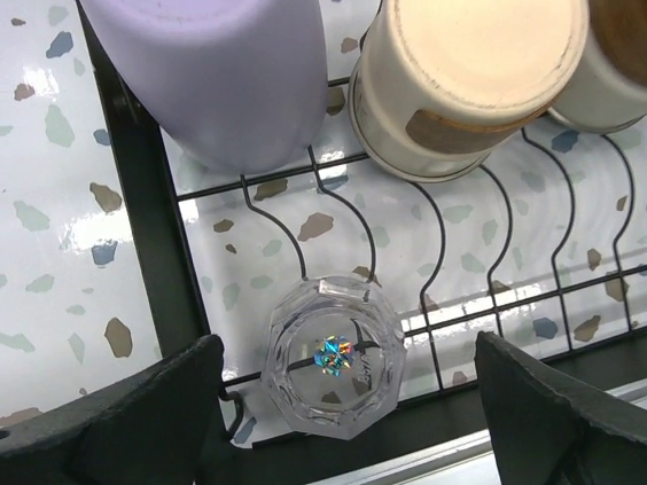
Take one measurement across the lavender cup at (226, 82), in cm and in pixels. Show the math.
Physical size ≈ 6.7 cm
Edges: (126, 82), (326, 82)
Size in pixels = 326 - 126 = 200 px
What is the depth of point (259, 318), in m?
0.232
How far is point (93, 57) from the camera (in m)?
0.154
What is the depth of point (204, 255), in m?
0.229
